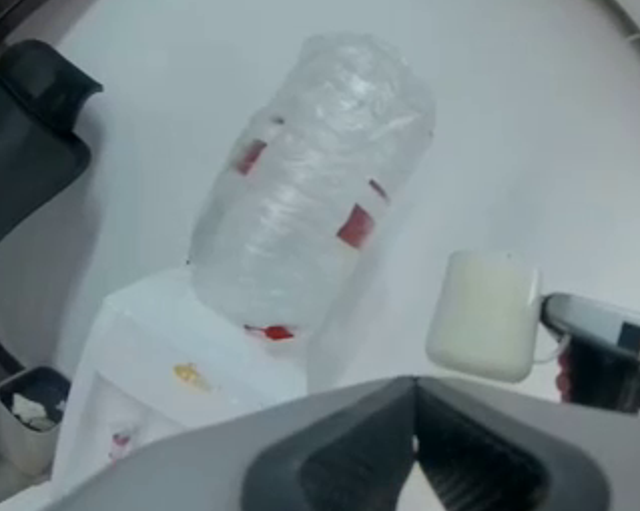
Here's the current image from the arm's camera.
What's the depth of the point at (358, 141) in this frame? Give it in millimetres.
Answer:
Roughly 399 millimeters
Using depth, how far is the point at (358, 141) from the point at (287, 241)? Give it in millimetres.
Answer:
Roughly 168 millimeters
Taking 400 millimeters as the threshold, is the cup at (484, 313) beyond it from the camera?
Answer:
No
